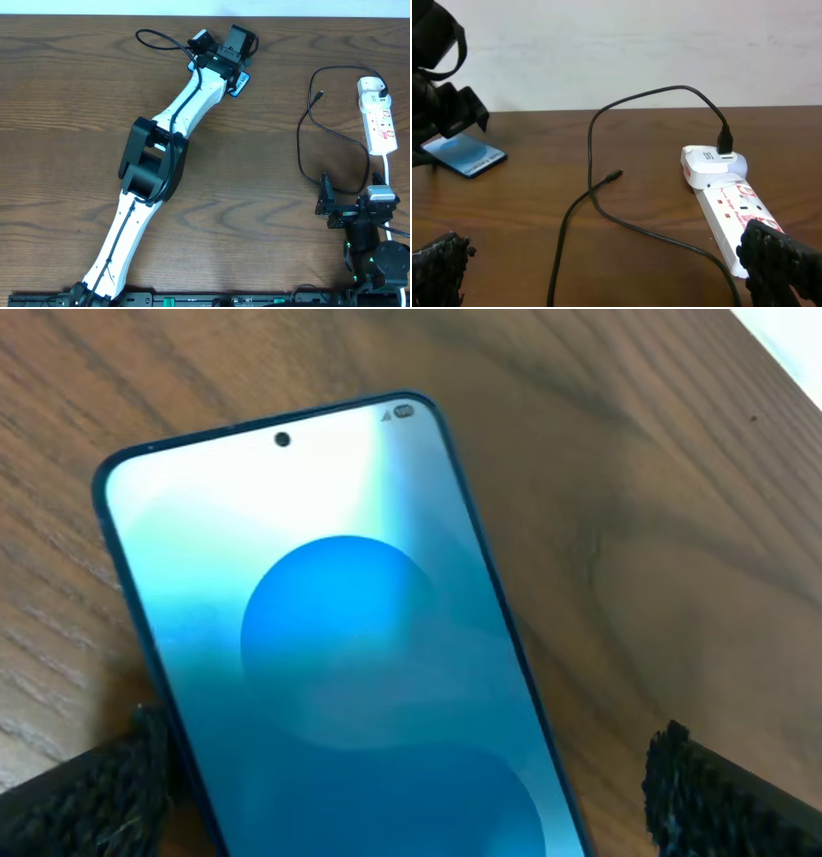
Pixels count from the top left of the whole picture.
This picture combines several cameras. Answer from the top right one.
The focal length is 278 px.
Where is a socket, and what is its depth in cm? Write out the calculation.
Pixel: (733, 200)
Edges: (714, 237), (768, 210)
Size in pixels = sqrt((768 - 714)^2 + (237 - 210)^2) = 60 px
Real size: about 6.6 cm
Distance from the camera = focal length * real size / size in pixels = 278 * 6.6 / 60 = 30.6 cm
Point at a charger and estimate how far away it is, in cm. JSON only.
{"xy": [715, 166], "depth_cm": 32.7}
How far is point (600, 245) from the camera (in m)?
0.301
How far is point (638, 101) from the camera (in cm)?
60.0
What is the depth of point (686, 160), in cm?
35.2
